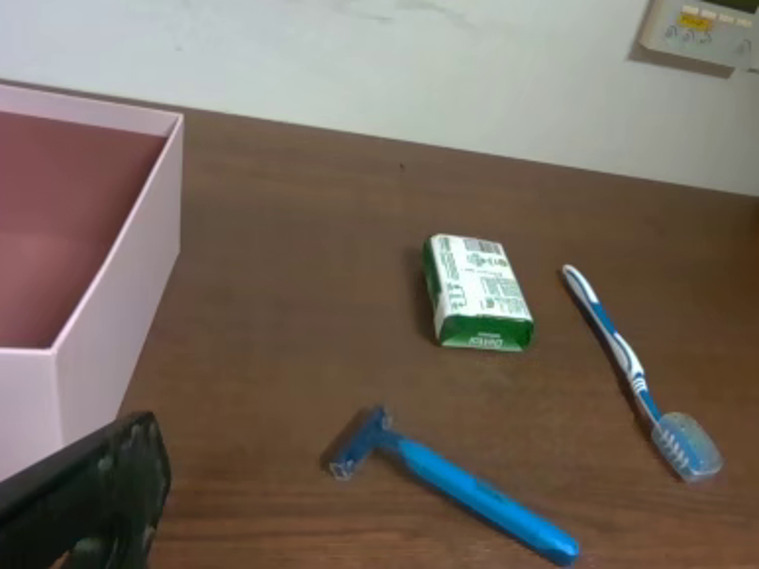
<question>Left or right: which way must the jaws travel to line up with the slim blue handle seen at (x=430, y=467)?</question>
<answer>left</answer>
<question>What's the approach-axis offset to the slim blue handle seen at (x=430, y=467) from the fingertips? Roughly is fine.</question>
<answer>0.14 metres</answer>
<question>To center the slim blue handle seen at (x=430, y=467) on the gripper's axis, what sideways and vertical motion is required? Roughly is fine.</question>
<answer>left by 0.02 metres, then down by 0.15 metres</answer>
